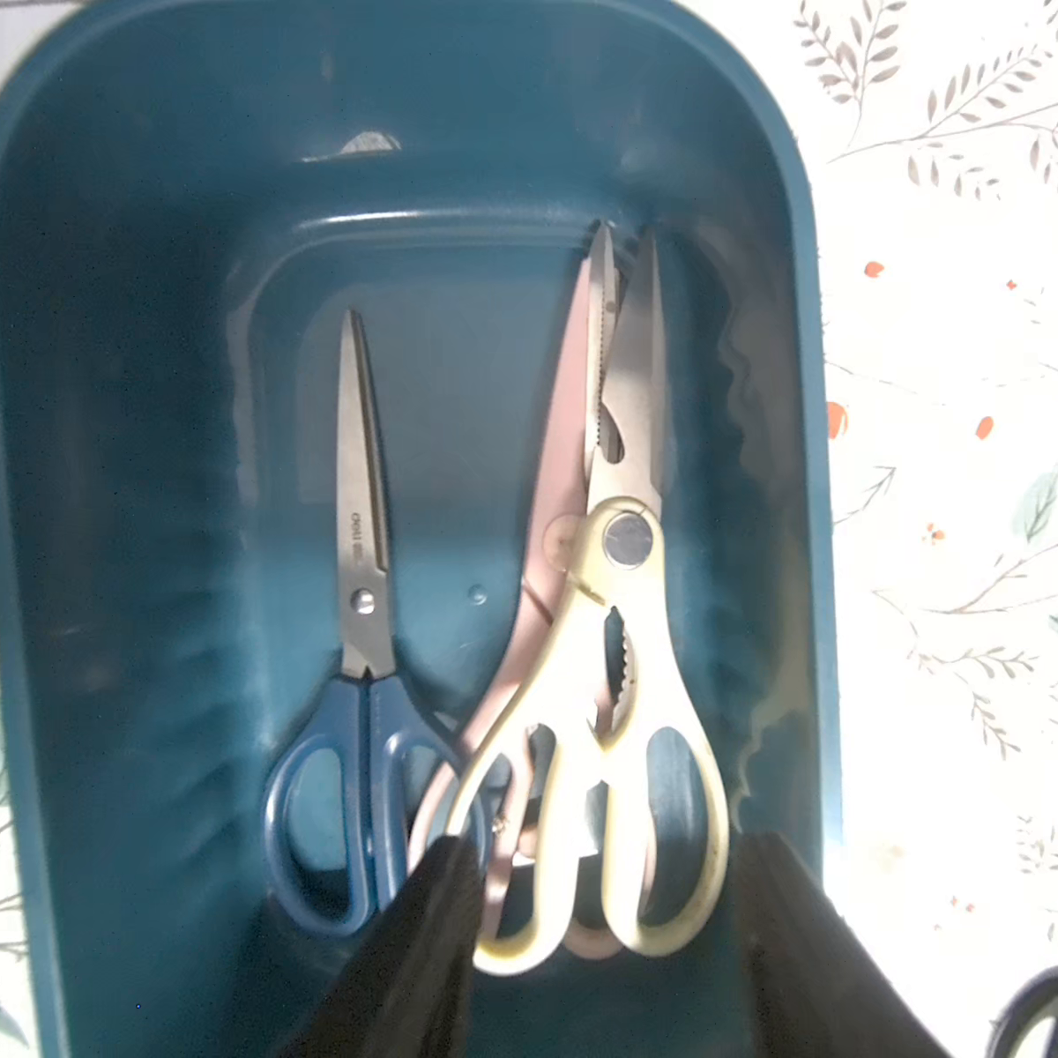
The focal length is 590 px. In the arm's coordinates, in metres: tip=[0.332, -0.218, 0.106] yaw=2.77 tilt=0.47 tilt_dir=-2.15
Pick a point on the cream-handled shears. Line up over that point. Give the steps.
Cream-handled shears: pixel (621, 661)
Going straight down, the gripper lands at: (573, 717)
Error right in the picture ≈ 0.015 m
Error up in the picture ≈ 0.012 m
Picture right, in the arm's axes = (cos(yaw), sin(yaw)) = (cos(2.77), sin(2.77)) = (-0.932, 0.363)
Picture up, in the arm's axes = (-sin(yaw), cos(yaw)) = (-0.363, -0.932)
Move = error right · picture right + error up · picture up = 0.015 · (-0.932, 0.363) + 0.012 · (-0.363, -0.932) = (-0.018, -0.006) m
New position = tip + move = (0.332, -0.218) + (-0.018, -0.006) = (0.314, -0.224) m
Length of the move = √((-0.018)² + (-0.006)²) = 0.019 m
Lined up already (within 0.02 m)? 0.019 < 0.02, so yes
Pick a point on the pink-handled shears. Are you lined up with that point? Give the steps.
Pink-handled shears: pixel (559, 429)
Going straight down, the gripper lands at: (573, 717)
Error right in the picture ≈ -0.003 m
Error up in the picture ≈ 0.077 m
Picture right, in the arm's axes = (cos(yaw), sin(yaw)) = (cos(2.77), sin(2.77)) = (-0.932, 0.363)
Picture up, in the arm's axes = (-sin(yaw), cos(yaw)) = (-0.363, -0.932)
Move = error right · picture right + error up · picture up = -0.003 · (-0.932, 0.363) + 0.077 · (-0.363, -0.932) = (-0.025, -0.073) m
New position = tip + move = (0.332, -0.218) + (-0.025, -0.073) = (0.307, -0.291) m
Length of the move = √((-0.025)² + (-0.073)²) = 0.077 m
Lined up (within 0.02 m)? 0.077 ≥ 0.02, so no
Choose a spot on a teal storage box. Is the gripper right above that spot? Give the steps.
Teal storage box: pixel (120, 458)
Going straight down, the gripper lands at: (573, 717)
Error right in the picture ≈ -0.105 m
Error up in the picture ≈ 0.065 m
Picture right, in the arm's axes = (cos(yaw), sin(yaw)) = (cos(2.77), sin(2.77)) = (-0.932, 0.363)
Picture up, in the arm's axes = (-sin(yaw), cos(yaw)) = (-0.363, -0.932)
Move = error right · picture right + error up · picture up = -0.105 · (-0.932, 0.363) + 0.065 · (-0.363, -0.932) = (0.074, -0.099) m
New position = tip + move = (0.332, -0.218) + (0.074, -0.099) = (0.406, -0.317) m
Length of the move = √(0.074² + (-0.099)²) = 0.124 m
Lined up (within 0.02 m)? 0.124 ≥ 0.02, so no
